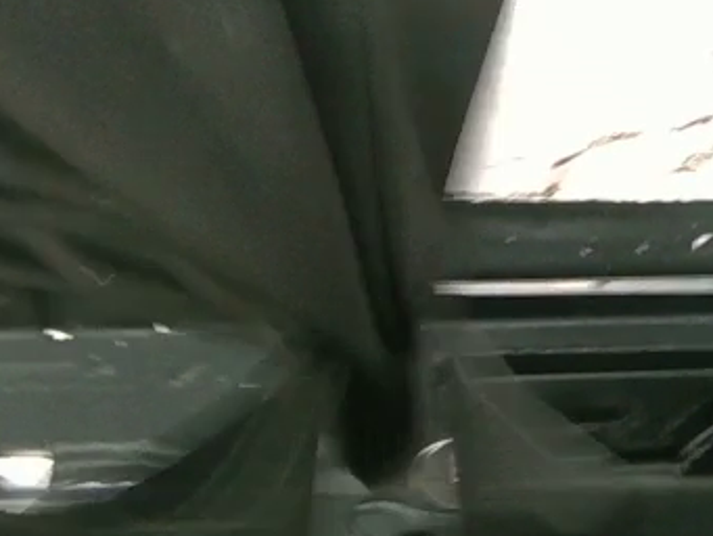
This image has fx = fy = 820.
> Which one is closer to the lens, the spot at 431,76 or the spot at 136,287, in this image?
spot at 431,76
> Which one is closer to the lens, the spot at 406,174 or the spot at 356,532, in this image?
spot at 406,174
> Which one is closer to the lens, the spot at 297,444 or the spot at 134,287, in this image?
spot at 297,444
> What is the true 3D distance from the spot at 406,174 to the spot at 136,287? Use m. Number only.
0.075
